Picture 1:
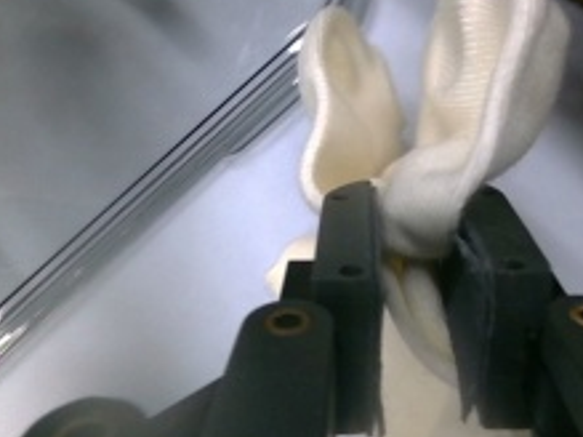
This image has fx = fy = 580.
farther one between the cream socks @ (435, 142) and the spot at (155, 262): spot at (155, 262)
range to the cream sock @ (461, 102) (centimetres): 9.1
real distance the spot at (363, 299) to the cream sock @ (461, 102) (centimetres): 3.9
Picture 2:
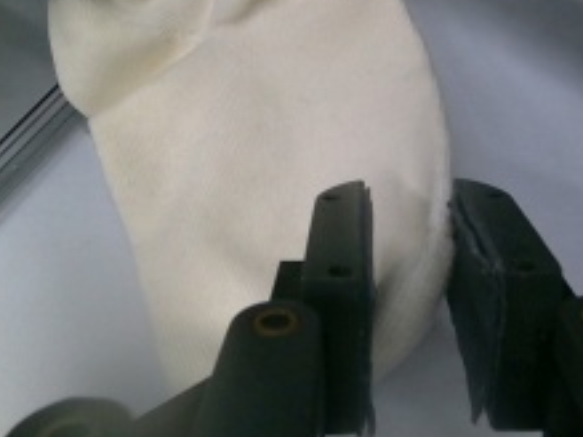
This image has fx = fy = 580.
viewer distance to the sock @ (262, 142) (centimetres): 12.0
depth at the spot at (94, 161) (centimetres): 16.8
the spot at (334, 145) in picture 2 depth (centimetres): 11.2
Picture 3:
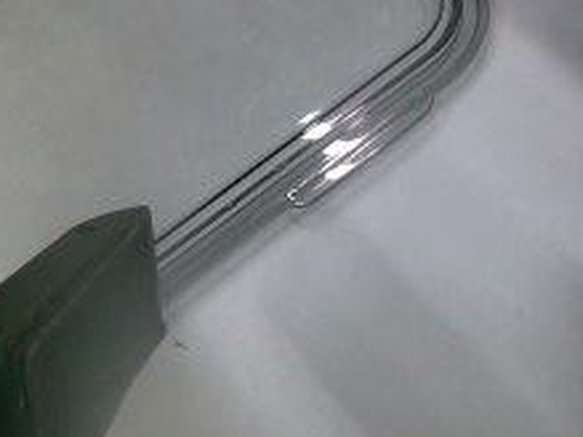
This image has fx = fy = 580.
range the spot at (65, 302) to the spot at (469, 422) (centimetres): 7.7
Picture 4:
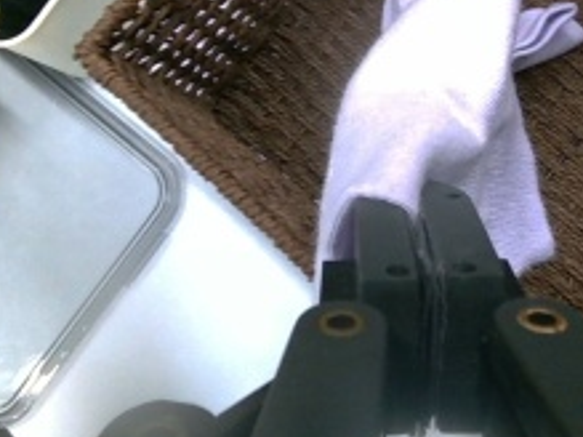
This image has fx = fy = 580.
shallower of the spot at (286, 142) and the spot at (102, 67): spot at (102, 67)
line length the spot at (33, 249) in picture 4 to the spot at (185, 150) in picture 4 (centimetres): 20.2
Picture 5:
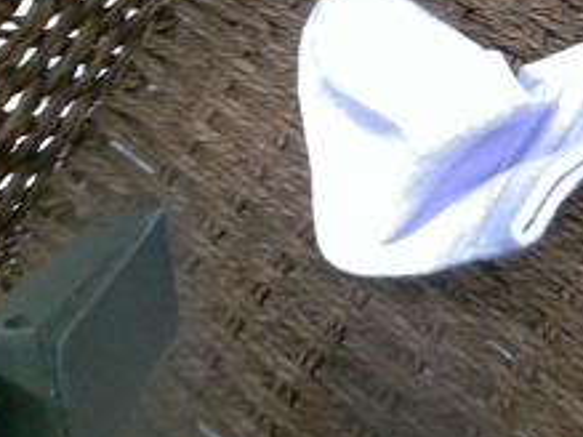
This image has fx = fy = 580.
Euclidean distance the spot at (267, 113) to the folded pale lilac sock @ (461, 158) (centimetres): 7.6
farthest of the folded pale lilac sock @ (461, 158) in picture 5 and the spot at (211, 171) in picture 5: spot at (211, 171) in picture 5
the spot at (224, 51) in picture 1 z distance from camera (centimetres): 19.3
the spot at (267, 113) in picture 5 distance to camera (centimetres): 19.0
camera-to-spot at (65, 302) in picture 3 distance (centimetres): 6.9
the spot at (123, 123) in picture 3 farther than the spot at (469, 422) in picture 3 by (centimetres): 4.8
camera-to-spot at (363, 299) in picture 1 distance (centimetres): 7.4
